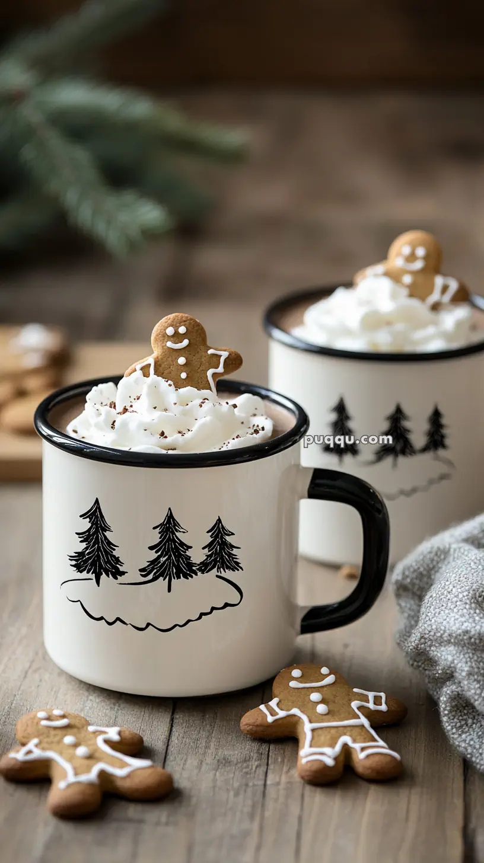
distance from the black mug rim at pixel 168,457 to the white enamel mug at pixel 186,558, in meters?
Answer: About 0.034 m apart.
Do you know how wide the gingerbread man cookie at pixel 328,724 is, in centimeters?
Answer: I'd put it at 4.6 cm.
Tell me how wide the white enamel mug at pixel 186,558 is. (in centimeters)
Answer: I'd put it at 10.0 cm.
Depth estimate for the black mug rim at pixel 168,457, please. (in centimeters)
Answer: Approximately 51.1 cm.
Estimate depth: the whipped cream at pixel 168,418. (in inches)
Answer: Roughly 20.6 in.
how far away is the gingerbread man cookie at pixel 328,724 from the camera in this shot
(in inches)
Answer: About 20.4 in from the camera.
